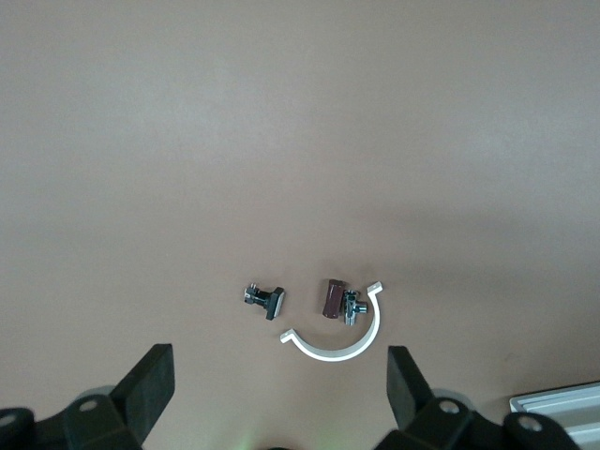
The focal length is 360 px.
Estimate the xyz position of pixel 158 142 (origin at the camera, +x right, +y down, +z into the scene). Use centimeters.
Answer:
(-23.8, -14.3, 59.7)

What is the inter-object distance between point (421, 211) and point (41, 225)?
0.66 meters

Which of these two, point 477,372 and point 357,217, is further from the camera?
point 477,372

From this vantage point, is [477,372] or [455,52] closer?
[455,52]

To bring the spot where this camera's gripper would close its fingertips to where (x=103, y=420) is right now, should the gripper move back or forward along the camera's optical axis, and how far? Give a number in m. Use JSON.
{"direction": "back", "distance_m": 0.059}

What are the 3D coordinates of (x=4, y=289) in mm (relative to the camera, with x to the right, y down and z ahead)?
(-548, 110, 660)

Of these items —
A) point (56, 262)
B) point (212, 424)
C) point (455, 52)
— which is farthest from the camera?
point (212, 424)

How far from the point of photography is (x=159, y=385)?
0.14 m

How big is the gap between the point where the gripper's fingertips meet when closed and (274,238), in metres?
0.46

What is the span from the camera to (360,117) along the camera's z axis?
1.885 ft

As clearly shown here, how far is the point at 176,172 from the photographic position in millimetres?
606

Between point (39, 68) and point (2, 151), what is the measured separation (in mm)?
156

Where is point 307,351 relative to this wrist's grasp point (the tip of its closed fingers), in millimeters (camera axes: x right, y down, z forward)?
(17, 150, 468)

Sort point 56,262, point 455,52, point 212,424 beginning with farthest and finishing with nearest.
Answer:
1. point 212,424
2. point 56,262
3. point 455,52

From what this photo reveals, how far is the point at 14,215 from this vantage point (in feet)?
2.08

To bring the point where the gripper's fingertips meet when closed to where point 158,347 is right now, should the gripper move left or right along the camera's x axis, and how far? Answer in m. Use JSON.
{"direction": "left", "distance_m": 0.052}

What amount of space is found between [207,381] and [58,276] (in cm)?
33.1

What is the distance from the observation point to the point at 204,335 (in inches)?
25.94

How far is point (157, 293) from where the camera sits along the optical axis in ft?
2.13

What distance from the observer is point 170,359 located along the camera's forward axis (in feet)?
0.51

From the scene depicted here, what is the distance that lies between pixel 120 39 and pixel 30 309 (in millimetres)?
507

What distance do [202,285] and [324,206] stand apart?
0.843 feet

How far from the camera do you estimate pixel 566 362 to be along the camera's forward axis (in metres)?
0.64

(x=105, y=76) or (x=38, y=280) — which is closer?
(x=105, y=76)

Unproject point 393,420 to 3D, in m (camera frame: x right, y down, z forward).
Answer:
(0.169, 0.358, 0.674)

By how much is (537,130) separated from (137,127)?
64.1 cm

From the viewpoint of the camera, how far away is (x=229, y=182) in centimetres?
60.5
